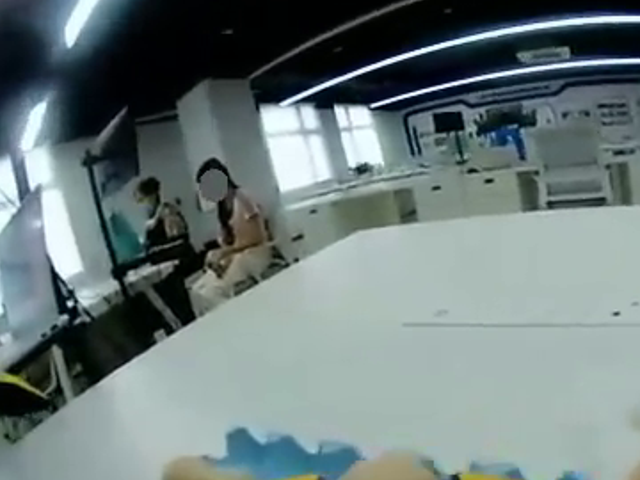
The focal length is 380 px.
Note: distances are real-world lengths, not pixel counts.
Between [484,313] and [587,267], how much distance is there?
185 mm

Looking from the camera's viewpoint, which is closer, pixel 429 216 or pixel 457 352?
pixel 457 352

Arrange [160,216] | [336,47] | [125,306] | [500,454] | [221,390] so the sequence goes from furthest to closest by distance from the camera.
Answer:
[336,47] > [160,216] > [125,306] > [221,390] > [500,454]

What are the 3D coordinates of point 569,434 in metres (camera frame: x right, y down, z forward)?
(0.153, 0.118, 0.170)

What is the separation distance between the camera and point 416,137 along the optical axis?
19.846 ft

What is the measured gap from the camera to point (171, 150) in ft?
15.597

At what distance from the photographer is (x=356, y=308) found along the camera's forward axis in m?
0.509

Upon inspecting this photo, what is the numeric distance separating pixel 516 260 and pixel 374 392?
348 mm

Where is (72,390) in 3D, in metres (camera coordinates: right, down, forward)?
(-1.219, 0.623, 1.385)

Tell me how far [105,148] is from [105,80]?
2382 mm

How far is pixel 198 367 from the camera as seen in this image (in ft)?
1.541

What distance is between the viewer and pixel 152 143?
457.4 centimetres

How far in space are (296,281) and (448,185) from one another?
2.019 m

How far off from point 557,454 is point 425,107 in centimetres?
671.6

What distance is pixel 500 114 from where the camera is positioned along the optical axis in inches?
184.60

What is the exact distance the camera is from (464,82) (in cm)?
564.1

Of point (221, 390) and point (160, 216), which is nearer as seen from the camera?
point (221, 390)

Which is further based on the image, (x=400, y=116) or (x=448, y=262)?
(x=400, y=116)

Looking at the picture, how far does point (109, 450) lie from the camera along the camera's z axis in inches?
12.23

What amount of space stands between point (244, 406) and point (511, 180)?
2.333 meters

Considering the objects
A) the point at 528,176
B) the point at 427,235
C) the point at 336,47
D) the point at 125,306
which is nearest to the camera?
the point at 427,235

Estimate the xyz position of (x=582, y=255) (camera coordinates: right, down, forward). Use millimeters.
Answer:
(381, 9, 452)

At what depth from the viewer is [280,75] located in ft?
16.138
